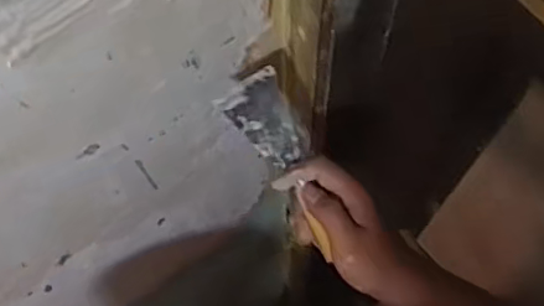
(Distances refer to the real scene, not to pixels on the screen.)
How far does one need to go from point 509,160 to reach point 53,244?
42.8cm

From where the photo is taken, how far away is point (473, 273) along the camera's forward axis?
0.87 m

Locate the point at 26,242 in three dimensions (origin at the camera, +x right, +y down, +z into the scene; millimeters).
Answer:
(-218, 79, 622)

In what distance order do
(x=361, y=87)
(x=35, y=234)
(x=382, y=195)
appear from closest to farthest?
(x=35, y=234), (x=361, y=87), (x=382, y=195)

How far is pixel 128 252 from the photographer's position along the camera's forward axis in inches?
30.49

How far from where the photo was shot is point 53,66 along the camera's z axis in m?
0.45

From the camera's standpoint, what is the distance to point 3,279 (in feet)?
2.10

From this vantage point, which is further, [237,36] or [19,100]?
[237,36]

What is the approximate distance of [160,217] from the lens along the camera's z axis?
767 mm

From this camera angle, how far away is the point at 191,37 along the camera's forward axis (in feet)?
1.77

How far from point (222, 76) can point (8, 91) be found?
211mm

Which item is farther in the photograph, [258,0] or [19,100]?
[258,0]

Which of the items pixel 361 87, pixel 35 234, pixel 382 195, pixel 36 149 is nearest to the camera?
pixel 36 149

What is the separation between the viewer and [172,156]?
2.210ft

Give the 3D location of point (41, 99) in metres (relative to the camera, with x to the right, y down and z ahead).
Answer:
(-0.153, -0.035, 0.466)

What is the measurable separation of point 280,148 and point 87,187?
182 millimetres

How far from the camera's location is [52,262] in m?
0.68

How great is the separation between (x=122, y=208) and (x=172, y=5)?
26.5 cm

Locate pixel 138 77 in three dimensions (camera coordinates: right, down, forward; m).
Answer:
(-0.101, -0.057, 0.529)

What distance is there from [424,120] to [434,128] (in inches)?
0.59

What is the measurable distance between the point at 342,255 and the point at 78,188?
0.786 feet

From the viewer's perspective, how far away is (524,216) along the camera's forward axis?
67.2cm

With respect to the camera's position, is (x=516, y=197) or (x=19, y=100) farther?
(x=516, y=197)
